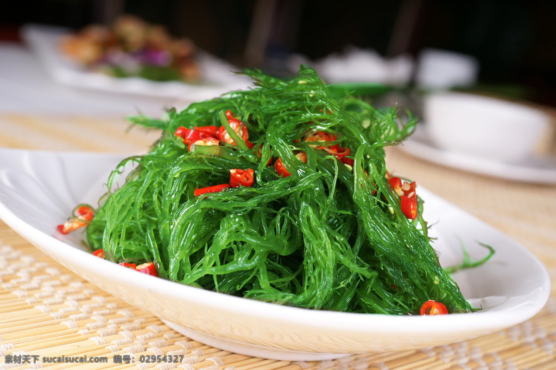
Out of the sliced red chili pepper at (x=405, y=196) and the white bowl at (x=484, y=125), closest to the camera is the sliced red chili pepper.
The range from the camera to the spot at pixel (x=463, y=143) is 54.9 centimetres.
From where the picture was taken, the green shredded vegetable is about 28.3 centimetres away.
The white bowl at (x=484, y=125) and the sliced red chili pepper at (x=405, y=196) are 24.9 centimetres apart.
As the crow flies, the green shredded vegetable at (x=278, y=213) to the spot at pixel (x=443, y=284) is 7.3 centimetres.
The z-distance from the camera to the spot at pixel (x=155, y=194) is 29.4 centimetres.
